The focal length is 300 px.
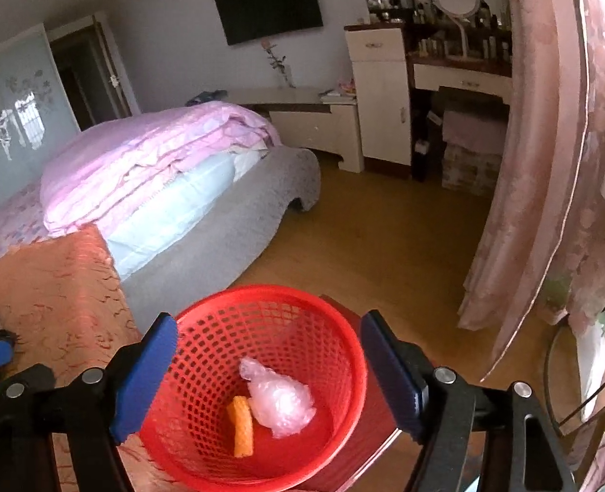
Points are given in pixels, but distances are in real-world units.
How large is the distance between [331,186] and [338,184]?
0.04 m

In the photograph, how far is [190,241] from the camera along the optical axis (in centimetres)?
88.6

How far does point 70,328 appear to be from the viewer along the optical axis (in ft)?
0.71

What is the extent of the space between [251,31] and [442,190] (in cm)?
166.5

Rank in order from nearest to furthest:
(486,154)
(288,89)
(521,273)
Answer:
(521,273) < (486,154) < (288,89)

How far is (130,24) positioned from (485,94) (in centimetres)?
377.5

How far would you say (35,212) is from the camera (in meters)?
0.91

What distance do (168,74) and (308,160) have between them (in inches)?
101.26

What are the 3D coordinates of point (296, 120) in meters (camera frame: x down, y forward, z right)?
(-0.706, 1.577, -0.024)

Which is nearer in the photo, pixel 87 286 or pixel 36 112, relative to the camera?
pixel 87 286

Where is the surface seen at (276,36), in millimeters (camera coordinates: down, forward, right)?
(-1430, 1658, -133)

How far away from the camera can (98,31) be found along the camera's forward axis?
2.40 meters

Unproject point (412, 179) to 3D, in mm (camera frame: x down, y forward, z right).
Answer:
(-335, 1417, 565)

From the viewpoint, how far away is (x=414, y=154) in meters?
1.33

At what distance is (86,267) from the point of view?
304 millimetres

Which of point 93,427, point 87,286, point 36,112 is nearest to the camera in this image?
point 93,427

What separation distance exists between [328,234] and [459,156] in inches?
28.70

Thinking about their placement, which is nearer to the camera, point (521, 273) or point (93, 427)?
point (93, 427)

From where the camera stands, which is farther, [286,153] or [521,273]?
[286,153]

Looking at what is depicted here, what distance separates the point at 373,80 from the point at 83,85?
382.4 cm

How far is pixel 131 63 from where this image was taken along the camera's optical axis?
2898 mm

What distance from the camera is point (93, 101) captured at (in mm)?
2852

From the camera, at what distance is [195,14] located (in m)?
1.86
